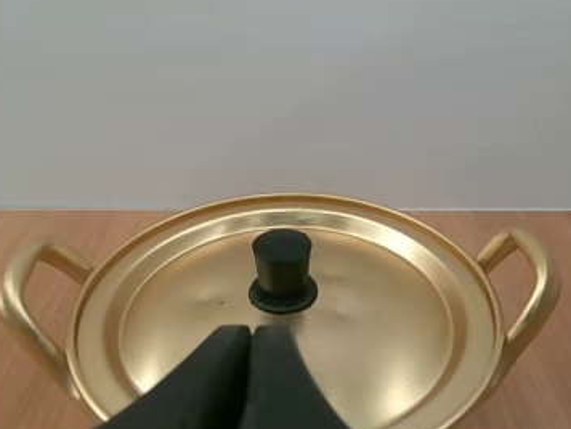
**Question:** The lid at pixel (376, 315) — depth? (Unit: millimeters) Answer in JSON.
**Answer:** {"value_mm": 246}

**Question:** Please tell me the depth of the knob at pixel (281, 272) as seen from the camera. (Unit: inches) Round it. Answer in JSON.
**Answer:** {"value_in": 9}

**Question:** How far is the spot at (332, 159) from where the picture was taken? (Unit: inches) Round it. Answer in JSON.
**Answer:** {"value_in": 17}

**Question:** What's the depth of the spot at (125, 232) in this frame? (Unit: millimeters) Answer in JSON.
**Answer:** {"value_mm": 424}

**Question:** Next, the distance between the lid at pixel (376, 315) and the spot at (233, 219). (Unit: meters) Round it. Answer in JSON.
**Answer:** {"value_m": 0.10}

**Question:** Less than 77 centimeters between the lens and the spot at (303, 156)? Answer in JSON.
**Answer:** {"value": true}

